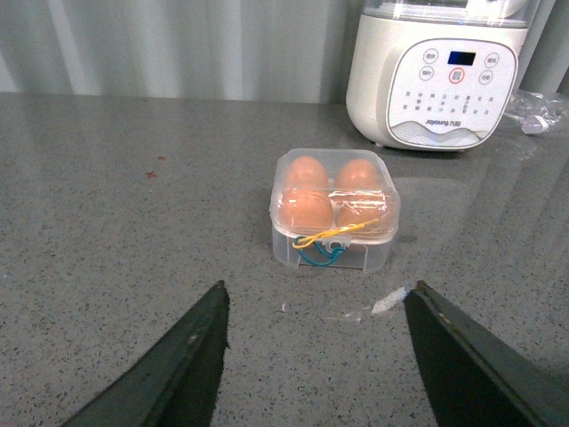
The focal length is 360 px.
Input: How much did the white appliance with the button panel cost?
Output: I can't tell its price from a photo.
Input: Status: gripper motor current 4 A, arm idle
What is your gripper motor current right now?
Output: 4 A
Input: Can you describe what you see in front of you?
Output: I see a dark speckled tabletop with a clear plastic container of brown eggs on it, with yellow and blue bands at its front. Behind it stands a white appliance with a control panel and a small display, and there is a pale curtain-like backdrop. My two dark gripper fingers reach in from the bottom of the view.
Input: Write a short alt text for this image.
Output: A clear plastic container of brown eggs sits on a dark speckled surface in front of a white appliance, with two dark gripper fingers in the foreground.
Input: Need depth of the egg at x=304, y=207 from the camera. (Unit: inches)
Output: 10.3 inches
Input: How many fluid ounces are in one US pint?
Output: 16 fluid ounces
